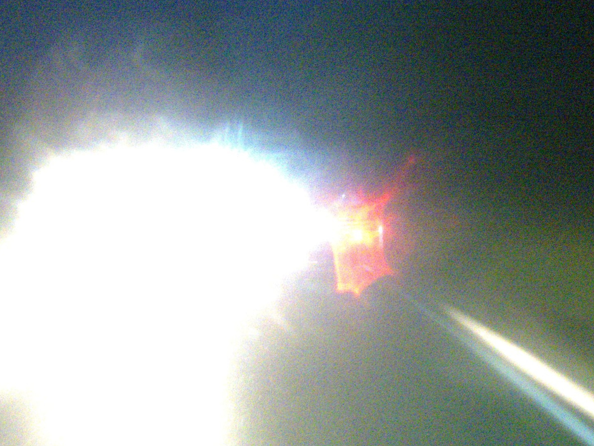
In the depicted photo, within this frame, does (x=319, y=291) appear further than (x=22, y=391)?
Yes

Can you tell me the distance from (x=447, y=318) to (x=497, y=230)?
16.3 meters

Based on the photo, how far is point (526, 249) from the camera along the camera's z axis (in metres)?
26.8

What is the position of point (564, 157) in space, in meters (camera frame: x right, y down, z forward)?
(7.22, -1.76, 38.45)

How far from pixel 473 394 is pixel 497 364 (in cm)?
245

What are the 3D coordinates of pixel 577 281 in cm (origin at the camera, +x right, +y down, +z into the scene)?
(412, 86, 2089)

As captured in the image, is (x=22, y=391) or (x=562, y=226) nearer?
(x=22, y=391)

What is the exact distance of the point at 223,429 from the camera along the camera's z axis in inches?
391

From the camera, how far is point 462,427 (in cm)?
1019

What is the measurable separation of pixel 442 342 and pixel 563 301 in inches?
183

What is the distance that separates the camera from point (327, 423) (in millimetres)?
10043

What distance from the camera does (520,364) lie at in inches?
541

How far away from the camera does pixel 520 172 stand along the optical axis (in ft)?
153

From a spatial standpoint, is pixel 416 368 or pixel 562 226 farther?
pixel 562 226

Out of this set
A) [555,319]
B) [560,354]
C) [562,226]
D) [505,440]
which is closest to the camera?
[505,440]

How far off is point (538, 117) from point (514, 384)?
3159 centimetres

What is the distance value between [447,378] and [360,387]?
1.59 meters

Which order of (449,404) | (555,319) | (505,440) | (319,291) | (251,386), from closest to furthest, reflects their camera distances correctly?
1. (505,440)
2. (449,404)
3. (251,386)
4. (555,319)
5. (319,291)

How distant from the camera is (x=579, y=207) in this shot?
30.2 meters

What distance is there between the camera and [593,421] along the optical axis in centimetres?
996

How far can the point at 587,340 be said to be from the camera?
1466cm

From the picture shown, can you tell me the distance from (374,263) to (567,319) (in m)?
9.04

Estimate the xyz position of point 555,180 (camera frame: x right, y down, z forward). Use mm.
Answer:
(7163, -1163, 39436)
